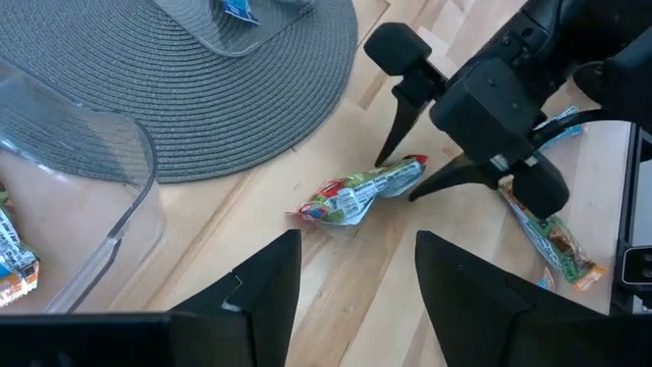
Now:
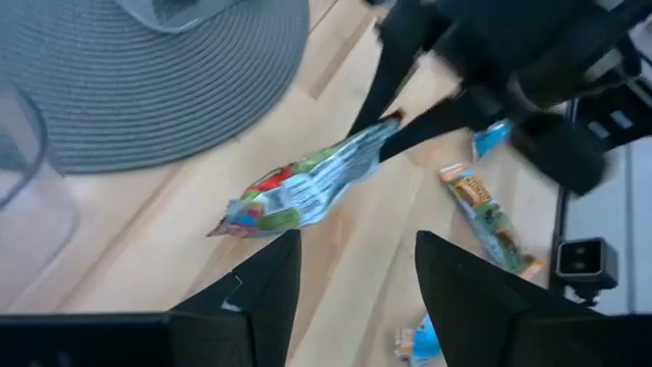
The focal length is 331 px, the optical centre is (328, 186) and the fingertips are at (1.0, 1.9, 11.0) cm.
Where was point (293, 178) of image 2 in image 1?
[344, 190]
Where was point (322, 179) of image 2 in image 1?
[361, 194]
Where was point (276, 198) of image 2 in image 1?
[334, 202]
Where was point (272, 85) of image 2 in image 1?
[324, 98]
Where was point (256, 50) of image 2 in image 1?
[309, 66]
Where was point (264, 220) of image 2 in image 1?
[326, 216]
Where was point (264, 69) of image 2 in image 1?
[317, 84]
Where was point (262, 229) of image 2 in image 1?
[325, 221]
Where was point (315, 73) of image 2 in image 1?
[364, 85]
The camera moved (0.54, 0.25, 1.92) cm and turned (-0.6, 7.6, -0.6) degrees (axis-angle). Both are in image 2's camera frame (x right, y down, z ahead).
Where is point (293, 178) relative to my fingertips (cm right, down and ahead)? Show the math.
In image 1: (344, 190)
Lens distortion: small
With the camera's turn undone = (344, 190) rotated by (0.6, -7.6, 0.6) degrees = (300, 186)
Disparity in y = 186 - 178 = 8 px, too small to triangulate
Depth ≈ 17.2 cm
Right of the camera = (x - centre x) · depth / focal length = (293 - 328) · 17.2 / 331 = -1.8 cm
Down from the camera = (y - centre y) · depth / focal length = (178 - 186) · 17.2 / 331 = -0.4 cm
From the fingertips = (right, down, depth) - fingertips = (-1.8, -0.4, 17.2) - (1.0, 1.9, 11.0) = (-2.8, -2.3, 6.2) cm
Between the fingers? no
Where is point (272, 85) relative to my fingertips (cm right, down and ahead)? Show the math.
In image 1: (324, 98)
Lens distortion: small
With the camera's turn undone = (324, 98) rotated by (0.6, -7.6, 0.6) degrees = (281, 93)
Disparity in x = 281 - 272 = 9 px, too small to triangulate
Depth ≈ 29.6 cm
Right of the camera = (x - centre x) · depth / focal length = (272 - 328) · 29.6 / 331 = -5.0 cm
Down from the camera = (y - centre y) · depth / focal length = (85 - 186) · 29.6 / 331 = -9.0 cm
From the fingertips = (right, down, depth) - fingertips = (-5.0, -9.0, 29.6) - (1.0, 1.9, 11.0) = (-6.0, -10.9, 18.6) cm
Between the fingers? no
